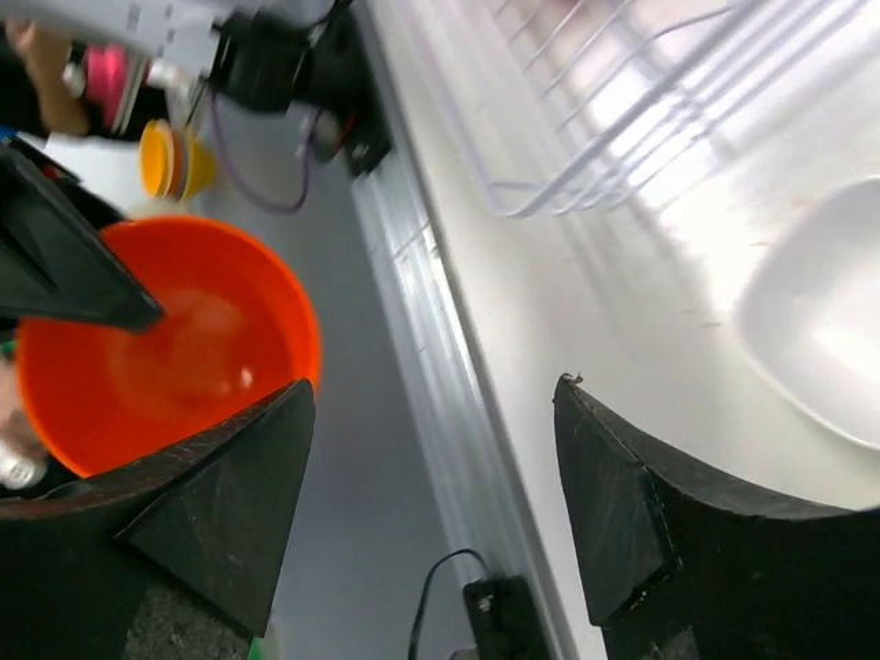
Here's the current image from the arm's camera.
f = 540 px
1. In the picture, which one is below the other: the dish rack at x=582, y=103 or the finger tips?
the finger tips
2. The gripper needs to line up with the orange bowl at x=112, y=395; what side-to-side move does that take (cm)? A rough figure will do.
left: 14 cm
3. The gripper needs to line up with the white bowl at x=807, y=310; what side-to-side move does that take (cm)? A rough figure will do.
right: 18 cm
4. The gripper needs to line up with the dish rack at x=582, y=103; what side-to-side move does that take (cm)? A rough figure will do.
right: 9 cm
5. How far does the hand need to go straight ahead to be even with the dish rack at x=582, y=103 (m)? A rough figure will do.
0.28 m
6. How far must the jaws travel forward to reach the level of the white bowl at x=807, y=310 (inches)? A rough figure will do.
4 in
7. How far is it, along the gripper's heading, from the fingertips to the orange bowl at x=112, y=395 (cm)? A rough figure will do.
4 cm
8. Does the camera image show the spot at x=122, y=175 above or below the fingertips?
above
